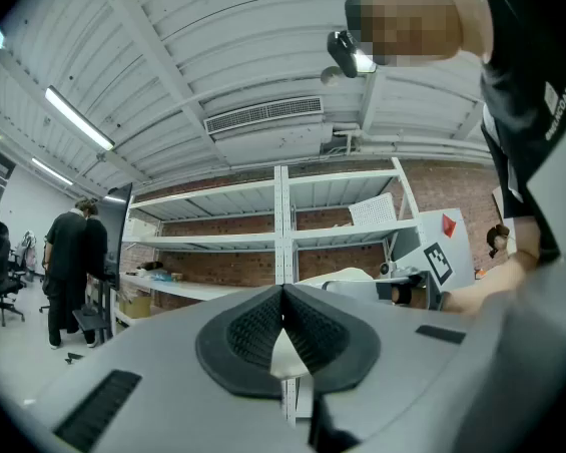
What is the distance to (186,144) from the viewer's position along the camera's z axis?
72.08 inches

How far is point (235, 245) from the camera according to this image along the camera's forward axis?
151.2cm

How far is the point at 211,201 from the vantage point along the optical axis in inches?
56.69

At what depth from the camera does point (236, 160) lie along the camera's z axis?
1.83 meters

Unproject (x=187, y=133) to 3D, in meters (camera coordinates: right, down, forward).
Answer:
(-1.317, -1.258, 1.645)

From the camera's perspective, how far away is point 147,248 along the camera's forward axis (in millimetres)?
1973

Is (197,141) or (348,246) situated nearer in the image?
(348,246)

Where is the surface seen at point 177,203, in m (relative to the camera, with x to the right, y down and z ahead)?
(-1.151, -0.231, 1.440)

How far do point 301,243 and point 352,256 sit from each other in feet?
2.02

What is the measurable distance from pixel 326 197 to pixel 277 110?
1004 mm

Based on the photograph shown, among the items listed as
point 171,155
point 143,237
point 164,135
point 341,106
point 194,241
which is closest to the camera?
point 194,241

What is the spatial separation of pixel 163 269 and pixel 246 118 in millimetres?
2224

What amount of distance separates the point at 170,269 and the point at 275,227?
5.814 feet

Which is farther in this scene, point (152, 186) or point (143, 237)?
point (152, 186)

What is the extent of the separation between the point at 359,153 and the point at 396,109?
0.84 meters

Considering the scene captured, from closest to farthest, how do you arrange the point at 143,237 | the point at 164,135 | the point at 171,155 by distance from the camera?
the point at 143,237
the point at 164,135
the point at 171,155

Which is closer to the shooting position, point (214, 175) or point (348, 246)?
point (348, 246)

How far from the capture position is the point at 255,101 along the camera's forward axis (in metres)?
1.35

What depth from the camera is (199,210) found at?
5.398 feet

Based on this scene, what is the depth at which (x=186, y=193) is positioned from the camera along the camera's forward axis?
1.26m

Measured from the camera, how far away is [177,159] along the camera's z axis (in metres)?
2.10

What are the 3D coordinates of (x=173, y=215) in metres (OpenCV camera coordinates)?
(-1.507, -0.123, 1.813)

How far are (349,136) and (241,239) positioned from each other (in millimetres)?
1545
